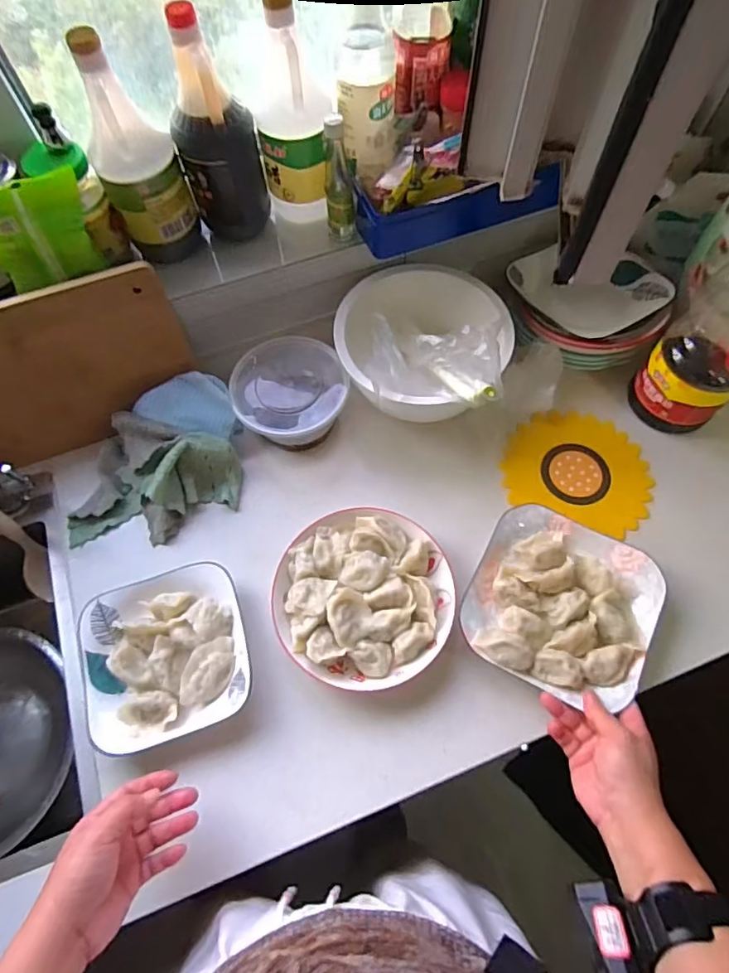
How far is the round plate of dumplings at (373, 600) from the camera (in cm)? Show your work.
Opposite edges: (362, 507), (362, 692)
True size ≈ 20.8 cm
Size in the image = 692 - 507 = 185 px
Focal length ≈ 520 px
Distance = focal length * true size / size in the image = 520 * 20.8 / 185 = 58.5 cm
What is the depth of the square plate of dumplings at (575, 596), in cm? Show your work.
Opposite edges: (476, 567), (650, 644)
True size ≈ 20.9 cm
Size in the image = sqrt((650 - 476)^2 + (644 - 567)^2) = 190 px
Distance = focal length * true size / size in the image = 520 * 20.9 / 190 = 57.2 cm
